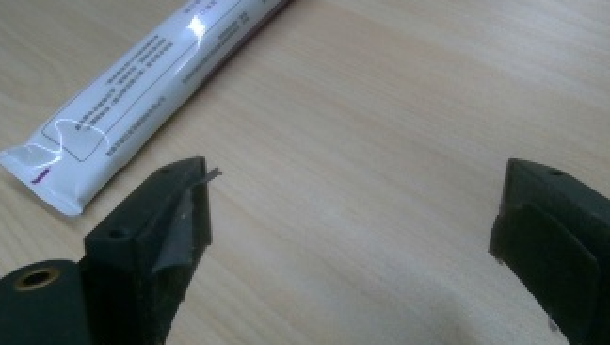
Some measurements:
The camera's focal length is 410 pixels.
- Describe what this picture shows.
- Two black gripper fingers reach over a light wood-grain surface, with a long white printed packet lying at the upper left.
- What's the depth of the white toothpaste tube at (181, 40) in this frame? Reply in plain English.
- 17.8 cm or so.
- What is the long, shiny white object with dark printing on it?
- It looks like a sealed plastic packet with printed text.
